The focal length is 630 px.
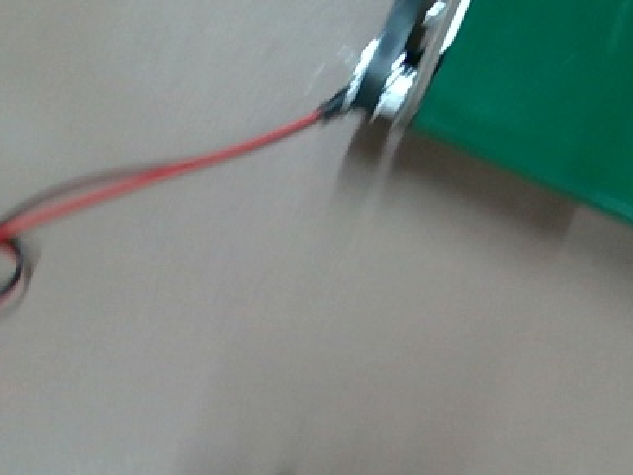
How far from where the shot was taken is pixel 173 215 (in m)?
0.310

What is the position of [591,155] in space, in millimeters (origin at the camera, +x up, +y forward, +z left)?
(33, 246, -109)

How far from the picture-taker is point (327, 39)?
0.312 m

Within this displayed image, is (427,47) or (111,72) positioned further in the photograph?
(111,72)

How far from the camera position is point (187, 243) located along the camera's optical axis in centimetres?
31.0

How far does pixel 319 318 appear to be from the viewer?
31.2 cm

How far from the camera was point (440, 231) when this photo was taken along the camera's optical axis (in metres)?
0.313

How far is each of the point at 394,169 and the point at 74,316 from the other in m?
0.172

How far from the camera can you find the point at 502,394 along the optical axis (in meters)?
0.313

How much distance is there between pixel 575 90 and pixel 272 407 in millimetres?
200

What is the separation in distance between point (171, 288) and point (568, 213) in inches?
7.94

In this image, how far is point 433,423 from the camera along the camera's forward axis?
313mm

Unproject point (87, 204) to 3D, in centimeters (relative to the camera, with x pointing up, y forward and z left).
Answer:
(1.6, 30.9, 11.0)

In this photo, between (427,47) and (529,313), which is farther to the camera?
(529,313)

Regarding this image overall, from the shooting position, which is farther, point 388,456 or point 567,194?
point 388,456

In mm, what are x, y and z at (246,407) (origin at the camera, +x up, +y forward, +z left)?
(-85, 311, 35)

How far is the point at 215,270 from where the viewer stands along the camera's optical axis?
0.311 meters

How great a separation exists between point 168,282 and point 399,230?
116mm

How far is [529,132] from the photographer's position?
0.807ft

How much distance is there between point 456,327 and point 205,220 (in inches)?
5.32

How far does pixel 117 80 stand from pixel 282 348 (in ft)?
0.498
